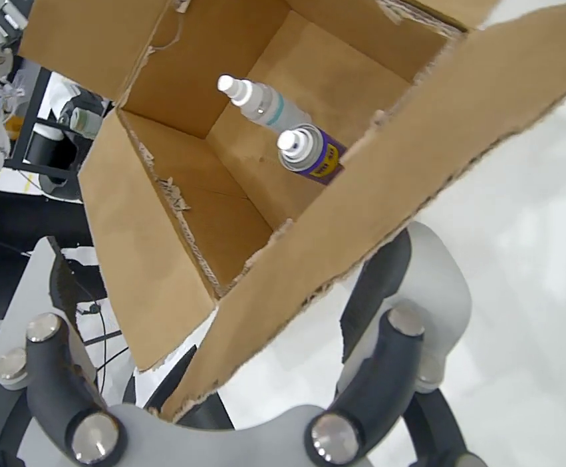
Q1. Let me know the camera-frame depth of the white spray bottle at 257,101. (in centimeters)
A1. It's roughly 30.8 centimeters from the lens.

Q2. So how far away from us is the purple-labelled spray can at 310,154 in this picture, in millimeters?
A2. Close to 280 millimeters.

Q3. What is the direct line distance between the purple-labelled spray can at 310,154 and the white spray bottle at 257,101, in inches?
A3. The distance is about 3.3 inches.

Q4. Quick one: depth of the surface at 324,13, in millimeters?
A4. I'd estimate 317 millimeters.

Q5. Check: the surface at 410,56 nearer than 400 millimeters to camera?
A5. yes

